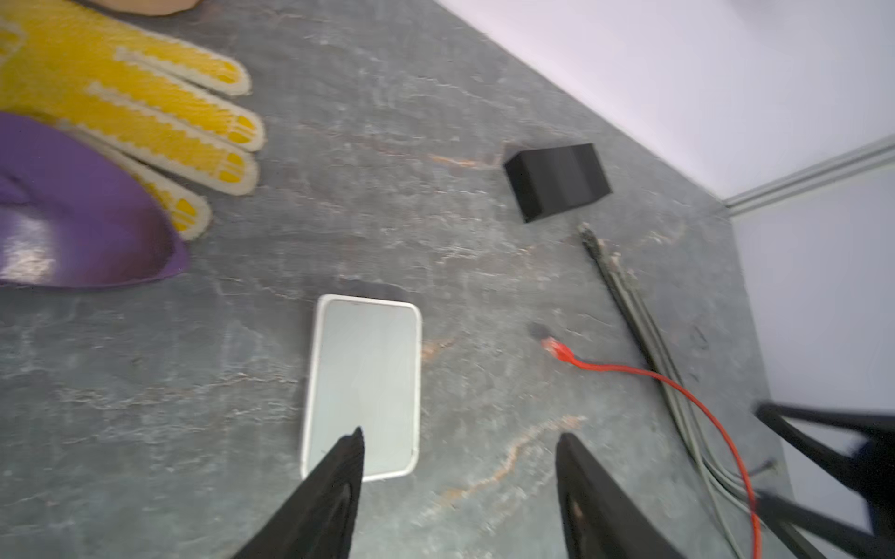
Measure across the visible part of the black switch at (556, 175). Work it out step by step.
Physical size ≈ 6.7 cm
Edge pixels: (548, 148), (567, 209)
Size in pixels = √((567 − 548)² + (209 − 148)²) = 64 px
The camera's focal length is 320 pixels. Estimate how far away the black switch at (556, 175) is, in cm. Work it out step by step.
Distance from the camera = focal length × physical size / size in pixels = 320 × 6.7 / 64 = 33.5 cm
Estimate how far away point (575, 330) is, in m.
0.34
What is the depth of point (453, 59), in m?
0.35
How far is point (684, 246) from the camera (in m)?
0.53
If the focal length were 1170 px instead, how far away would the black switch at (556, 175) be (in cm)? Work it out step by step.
Distance from the camera = focal length × physical size / size in pixels = 1170 × 6.7 / 64 = 122.5 cm
